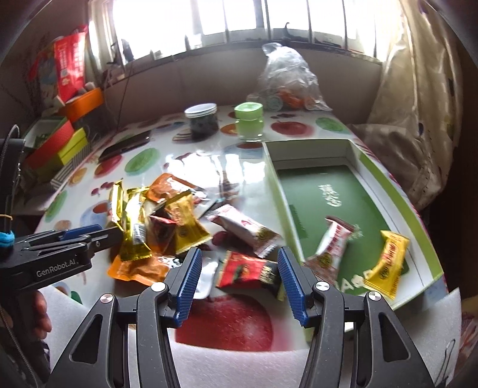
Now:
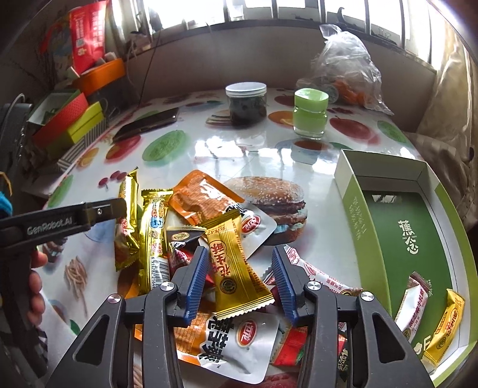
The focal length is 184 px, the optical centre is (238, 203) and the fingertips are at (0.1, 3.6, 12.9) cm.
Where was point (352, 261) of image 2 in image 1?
[273, 214]
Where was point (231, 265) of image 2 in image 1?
[184, 218]
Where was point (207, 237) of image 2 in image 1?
[169, 206]
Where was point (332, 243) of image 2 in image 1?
[259, 205]
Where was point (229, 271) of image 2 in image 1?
[183, 222]
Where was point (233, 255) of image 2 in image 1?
[185, 212]
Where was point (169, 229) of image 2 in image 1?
[147, 211]
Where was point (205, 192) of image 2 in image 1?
[170, 185]
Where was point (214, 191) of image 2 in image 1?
[176, 183]
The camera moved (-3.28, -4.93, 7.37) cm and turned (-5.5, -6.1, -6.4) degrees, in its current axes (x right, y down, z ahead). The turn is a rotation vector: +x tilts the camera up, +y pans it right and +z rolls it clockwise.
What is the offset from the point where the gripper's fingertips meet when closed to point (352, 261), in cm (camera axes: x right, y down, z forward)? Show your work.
Same point in image 1: (273, 214)
Lens distortion: too large to triangulate
Depth by eye: about 12.5 cm
Right of the camera: about 9.4 cm
Down from the camera: about 4.8 cm
Offset = (right, down, depth) - fingertips = (9.4, 4.8, 12.5) - (0.1, 3.6, 12.9) = (9.3, 1.2, -0.4) cm
Is that point where the fingertips would close? no
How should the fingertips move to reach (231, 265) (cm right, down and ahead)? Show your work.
Same point in image 1: (184, 218)
Lens distortion: small
Without the rotation = (184, 218) rotated by (5.5, 6.1, 6.4) degrees = (204, 195)
Parallax in y = 195 - 265 = -70 px
Pixels from centre = 195 - 203 = -8 px
Depth = (focal length * move down - pixels from centre * move ahead) / parallax = (184 * (-4.93) - (-8) * 7.37) / (-70) = (-907.12 - (-58.96)) / (-70) = -848.16 / (-70) = 12.1 cm
Right of the camera = (x - centre x) * depth / focal length = (231 - 238) * 12.1 / 184 = -0.5 cm
Down from the camera = (y - centre y) * depth / focal length = (265 - 203) * 12.1 / 184 = 4.1 cm
Offset = (right, down, depth) - fingertips = (-0.5, 4.1, 12.1) - (0.1, 3.6, 12.9) = (-0.6, 0.5, -0.8) cm
Is that point where the fingertips would close? yes
